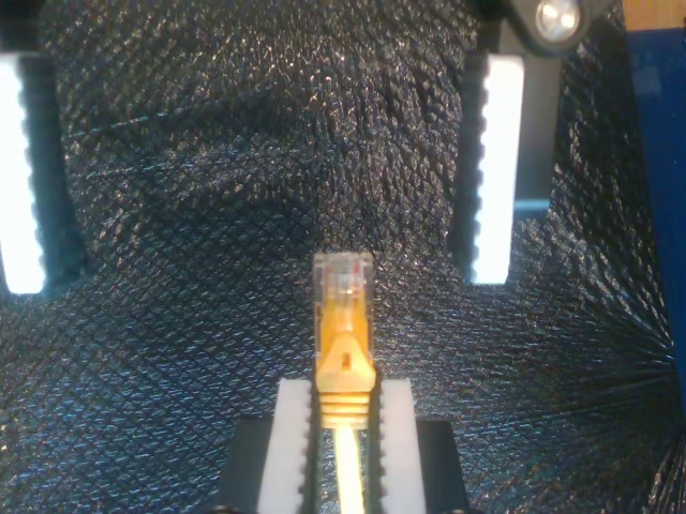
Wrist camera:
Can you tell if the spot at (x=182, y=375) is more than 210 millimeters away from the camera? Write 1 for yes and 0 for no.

1

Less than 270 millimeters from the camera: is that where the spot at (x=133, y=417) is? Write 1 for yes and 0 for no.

0

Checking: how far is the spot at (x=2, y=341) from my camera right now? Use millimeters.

About 430 millimeters.

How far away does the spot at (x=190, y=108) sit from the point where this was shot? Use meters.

About 0.459 meters.

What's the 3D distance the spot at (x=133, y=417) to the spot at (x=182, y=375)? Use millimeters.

About 40 millimeters.

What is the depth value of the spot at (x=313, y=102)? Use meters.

About 0.466 meters.

